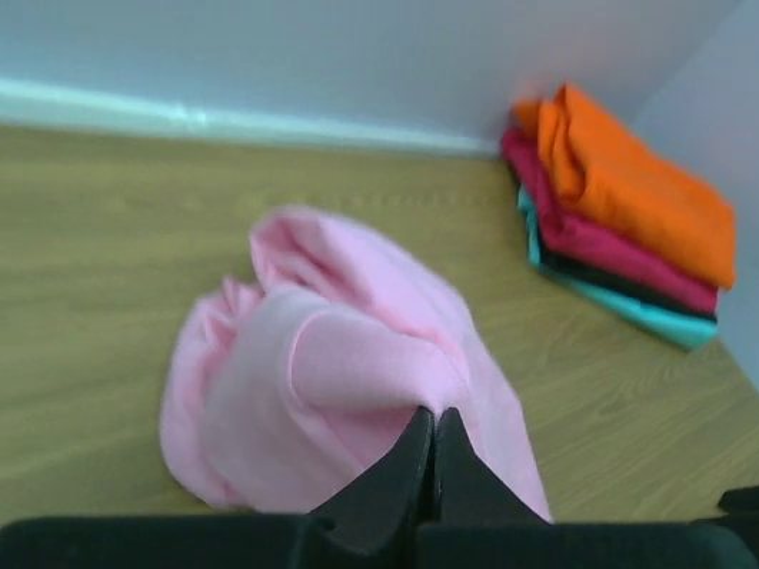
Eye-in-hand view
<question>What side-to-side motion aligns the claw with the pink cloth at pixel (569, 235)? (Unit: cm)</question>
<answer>10.6 centimeters right, approximately.</answer>
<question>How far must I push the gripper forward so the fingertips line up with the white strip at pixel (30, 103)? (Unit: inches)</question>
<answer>Around 10.7 inches to go.</answer>
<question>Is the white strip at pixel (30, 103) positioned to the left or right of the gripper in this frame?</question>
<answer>Left, I think.</answer>
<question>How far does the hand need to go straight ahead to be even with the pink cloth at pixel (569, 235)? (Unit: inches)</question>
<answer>12.9 inches from the fingertips.</answer>
